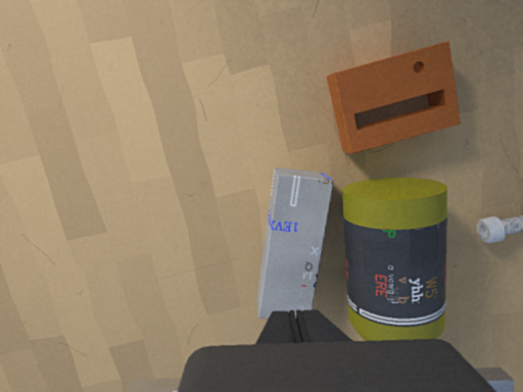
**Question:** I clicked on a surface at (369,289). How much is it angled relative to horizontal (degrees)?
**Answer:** 50 deg

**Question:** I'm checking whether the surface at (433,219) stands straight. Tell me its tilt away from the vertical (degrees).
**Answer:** 67 deg

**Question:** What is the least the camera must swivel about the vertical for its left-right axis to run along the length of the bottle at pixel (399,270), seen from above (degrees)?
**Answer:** 84 deg

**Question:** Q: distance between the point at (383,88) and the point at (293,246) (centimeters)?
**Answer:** 9.9 centimeters

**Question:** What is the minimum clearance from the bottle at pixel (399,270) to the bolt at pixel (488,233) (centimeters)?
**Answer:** 3.9 centimeters

